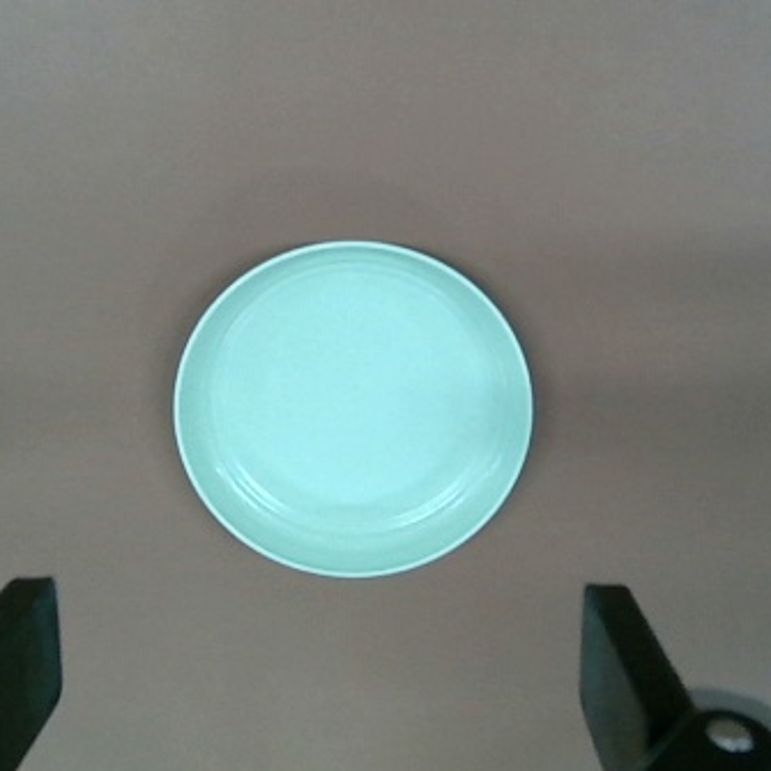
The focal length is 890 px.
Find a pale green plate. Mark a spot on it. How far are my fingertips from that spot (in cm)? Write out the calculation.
Where the fingertips would meet: pixel (329, 604), depth ≈ 16.4 cm
Pale green plate: pixel (353, 408), depth ≈ 51.5 cm
Ahead = object depth - fingertip depth = 51.5 - 16.4 = 35.1 cm
Right of the fingertips ≈ -0.9 cm
Down from the fingertips ≈ 1.5 cm
Total distance = √(ahead² + right² + down²) = √(35.1² + (-0.9)² + 1.5²) = 35.1 cm
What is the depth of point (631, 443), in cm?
52.4
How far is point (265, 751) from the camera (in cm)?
56.9
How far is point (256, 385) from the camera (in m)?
0.510
